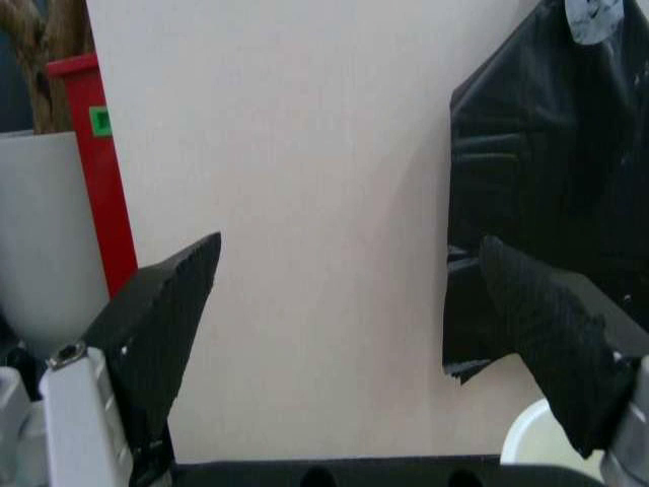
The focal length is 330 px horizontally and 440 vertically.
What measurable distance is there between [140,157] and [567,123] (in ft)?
1.86

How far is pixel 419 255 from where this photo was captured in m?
0.48

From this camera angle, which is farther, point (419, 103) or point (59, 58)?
point (59, 58)

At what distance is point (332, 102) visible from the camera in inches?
17.20

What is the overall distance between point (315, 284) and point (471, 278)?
21.6 cm

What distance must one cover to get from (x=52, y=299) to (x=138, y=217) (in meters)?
0.41

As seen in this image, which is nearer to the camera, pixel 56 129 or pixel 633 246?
pixel 633 246

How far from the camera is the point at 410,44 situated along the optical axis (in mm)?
418

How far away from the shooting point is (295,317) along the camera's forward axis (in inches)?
20.16

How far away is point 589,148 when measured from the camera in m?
0.41

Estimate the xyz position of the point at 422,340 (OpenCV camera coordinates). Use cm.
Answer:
(15.3, 11.2, 51.5)

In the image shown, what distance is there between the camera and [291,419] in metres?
0.56

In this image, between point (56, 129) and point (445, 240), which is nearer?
point (445, 240)

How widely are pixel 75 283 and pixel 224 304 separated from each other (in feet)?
1.44

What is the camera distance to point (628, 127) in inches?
15.41

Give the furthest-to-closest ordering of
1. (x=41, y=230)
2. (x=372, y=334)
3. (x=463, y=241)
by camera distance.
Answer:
1. (x=41, y=230)
2. (x=372, y=334)
3. (x=463, y=241)

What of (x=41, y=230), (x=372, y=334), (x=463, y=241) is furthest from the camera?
(x=41, y=230)

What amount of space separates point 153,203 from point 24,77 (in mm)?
565

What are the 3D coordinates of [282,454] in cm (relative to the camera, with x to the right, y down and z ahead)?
(-7.5, 27.6, 57.6)

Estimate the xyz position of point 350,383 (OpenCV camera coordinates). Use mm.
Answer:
(41, 169, 537)

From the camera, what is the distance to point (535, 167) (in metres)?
0.42

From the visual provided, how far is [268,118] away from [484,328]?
1.196 feet

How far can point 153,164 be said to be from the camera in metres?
0.46
